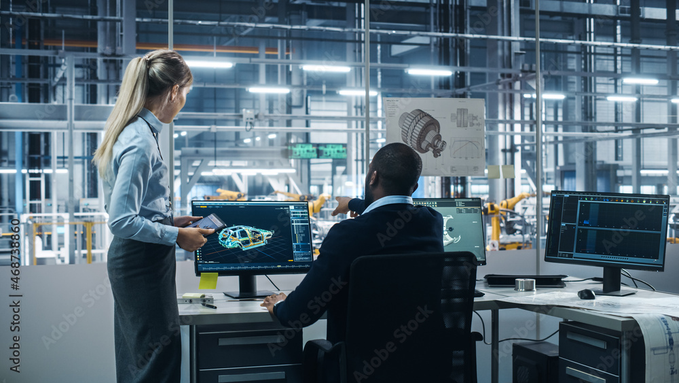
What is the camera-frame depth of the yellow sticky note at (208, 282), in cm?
228.7
